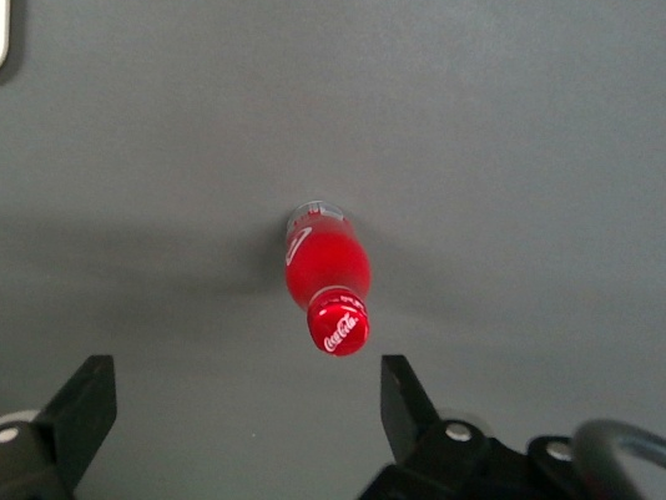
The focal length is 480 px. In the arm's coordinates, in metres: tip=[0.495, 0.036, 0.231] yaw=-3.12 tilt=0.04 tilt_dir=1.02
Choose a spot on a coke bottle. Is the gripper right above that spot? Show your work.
Coke bottle: pixel (329, 276)
Where the gripper would land: (268, 218)
Gap right in the image ~ 0.037 m
Gap up in the image ~ -0.003 m
Image right, in the arm's axes = (cos(yaw), sin(yaw)) = (cos(-3.12), sin(-3.12)) = (-1.000, -0.022)
Image up, in the arm's axes = (-sin(yaw), cos(yaw)) = (0.022, -1.000)
Move = gap right * image right + gap up * image up = 0.037 * (-1.000, -0.022) + (-0.003) * (0.022, -1.000) = (-0.037, 0.002) m
New position = tip + move = (0.495, 0.036) + (-0.037, 0.002) = (0.458, 0.038) m
Length of the move = sqrt((-0.037)**2 + 0.002**2) = 0.037 m
Lined up (within 0.02 m)? 0.037 >= 0.02, so no
